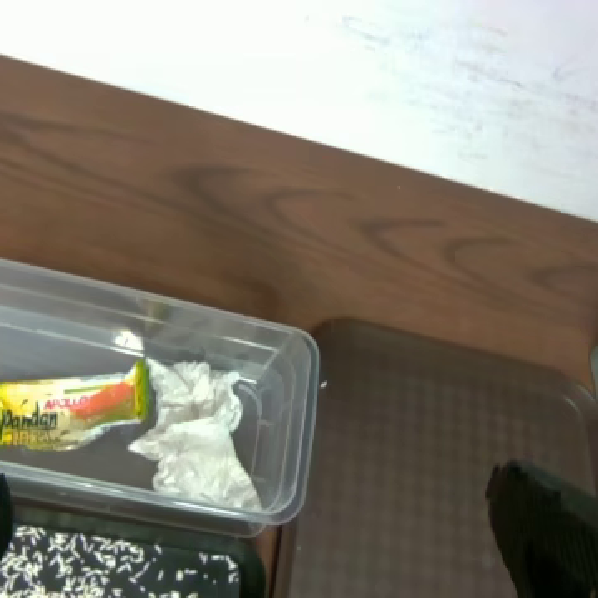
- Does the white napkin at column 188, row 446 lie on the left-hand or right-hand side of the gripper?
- left
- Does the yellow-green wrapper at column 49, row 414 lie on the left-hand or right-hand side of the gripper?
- left
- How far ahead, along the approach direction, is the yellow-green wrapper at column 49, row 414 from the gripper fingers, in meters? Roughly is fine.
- about 0.26m
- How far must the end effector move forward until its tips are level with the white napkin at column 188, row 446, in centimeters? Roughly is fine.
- about 24cm
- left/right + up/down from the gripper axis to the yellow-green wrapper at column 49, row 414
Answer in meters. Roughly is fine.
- 0.15m to the left and 0.19m down
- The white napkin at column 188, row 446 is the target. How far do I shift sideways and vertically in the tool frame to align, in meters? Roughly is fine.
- 0.04m to the left and 0.20m down
